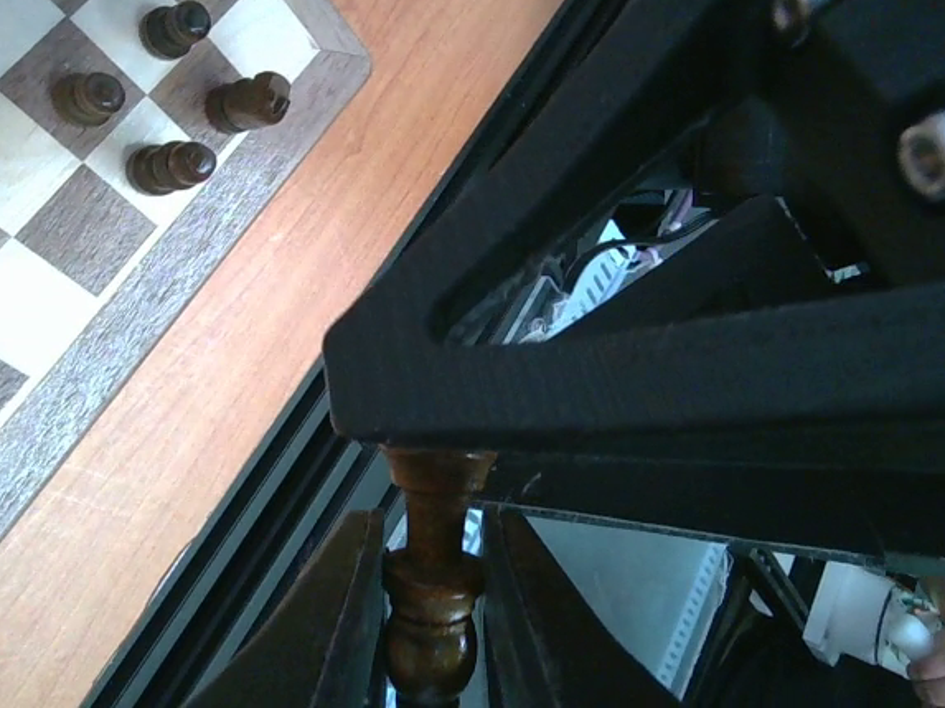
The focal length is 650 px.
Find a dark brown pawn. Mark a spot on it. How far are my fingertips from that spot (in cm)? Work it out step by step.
Where the fingertips would meet: pixel (434, 547), depth ≈ 9.5 cm
Dark brown pawn: pixel (169, 167), depth ≈ 18.7 cm
Ahead = object depth - fingertip depth = 18.7 - 9.5 = 9.2 cm
Right of the fingertips ≈ -7.7 cm
Down from the fingertips ≈ -7.7 cm
Total distance = sqrt(ahead^2 + right^2 + down^2) = sqrt(9.2^2 + (-7.7)^2 + (-7.7)^2) = 14.3 cm
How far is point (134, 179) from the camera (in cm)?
20.5
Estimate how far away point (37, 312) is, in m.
0.196
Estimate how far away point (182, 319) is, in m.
0.252
